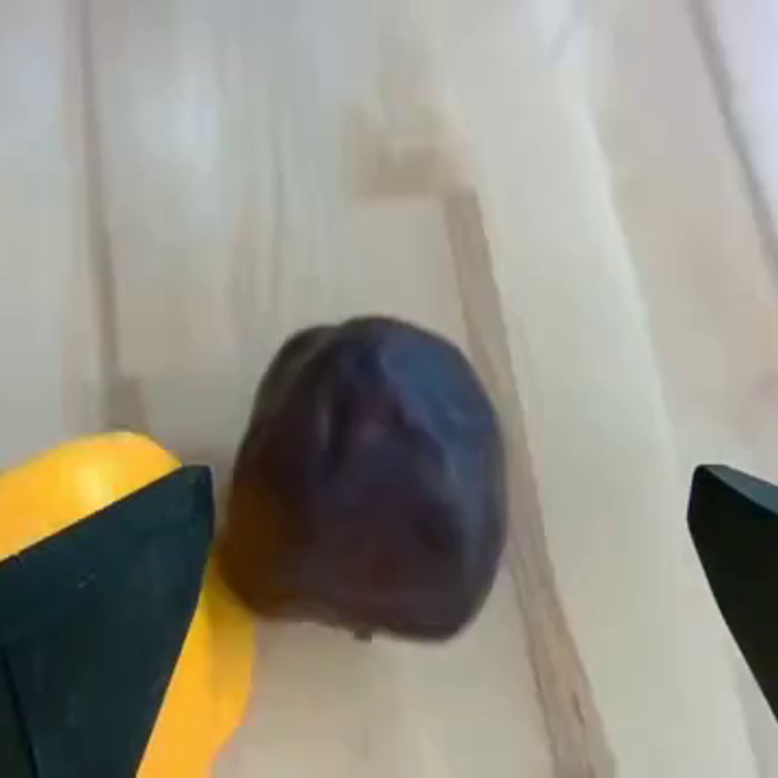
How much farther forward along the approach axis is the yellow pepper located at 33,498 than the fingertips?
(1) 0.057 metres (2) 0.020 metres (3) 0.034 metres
2
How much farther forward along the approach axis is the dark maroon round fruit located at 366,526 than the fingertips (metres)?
0.025 metres
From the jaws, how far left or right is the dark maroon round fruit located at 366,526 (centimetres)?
1.8 centimetres to the left
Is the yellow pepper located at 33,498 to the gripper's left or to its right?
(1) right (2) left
2
